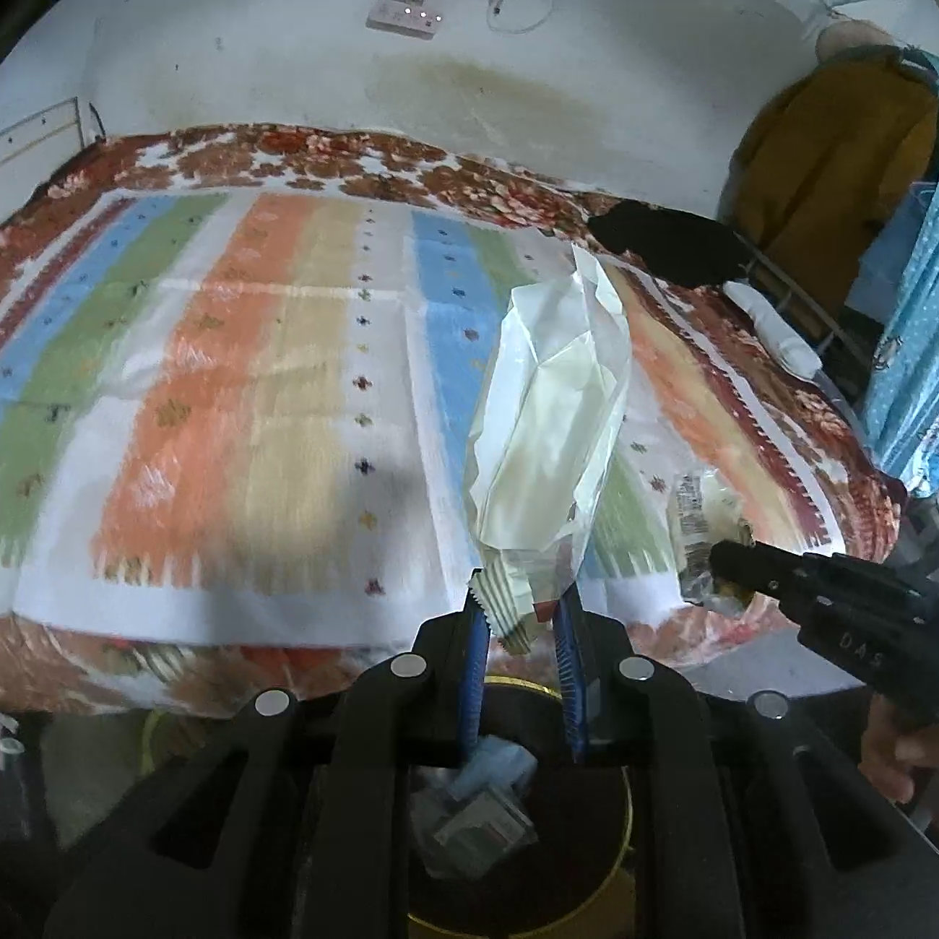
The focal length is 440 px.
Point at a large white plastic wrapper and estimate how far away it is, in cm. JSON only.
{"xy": [552, 402], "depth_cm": 10.6}
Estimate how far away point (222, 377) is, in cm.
36.4
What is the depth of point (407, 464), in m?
0.385
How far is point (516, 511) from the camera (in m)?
0.112
